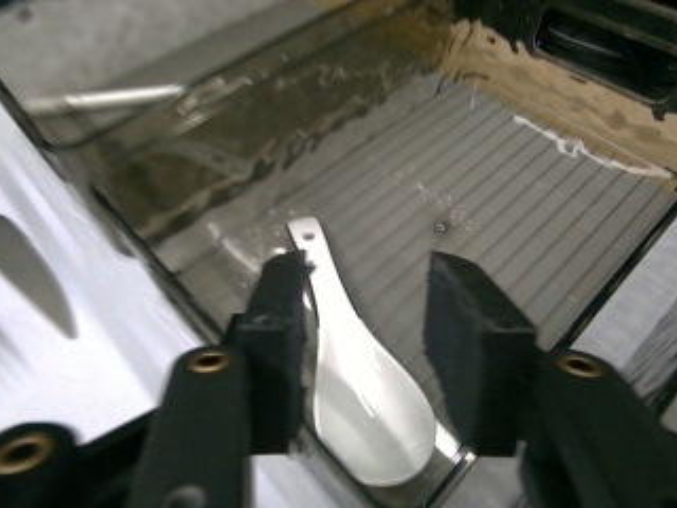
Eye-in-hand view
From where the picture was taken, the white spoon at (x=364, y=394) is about 0.179 m away.
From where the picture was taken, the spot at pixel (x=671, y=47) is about 0.235 m away.
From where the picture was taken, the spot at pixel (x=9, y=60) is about 0.269 m away.
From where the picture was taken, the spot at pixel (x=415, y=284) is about 0.223 m away.
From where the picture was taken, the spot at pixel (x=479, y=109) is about 0.299 m away.
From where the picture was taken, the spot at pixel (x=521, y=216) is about 0.247 m away.
